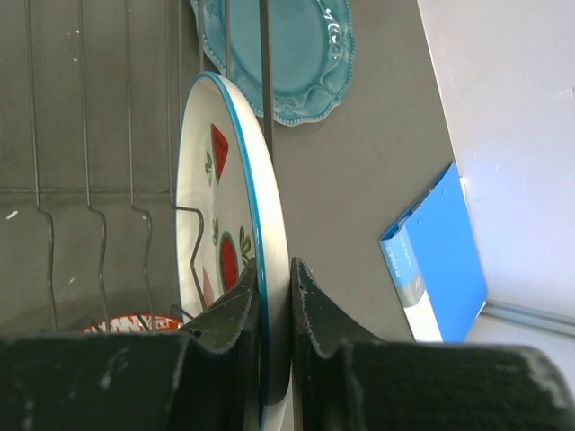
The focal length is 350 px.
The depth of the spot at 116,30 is 10.9 inches.
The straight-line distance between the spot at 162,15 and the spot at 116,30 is 1.7 inches.
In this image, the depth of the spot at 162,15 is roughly 11.7 inches.
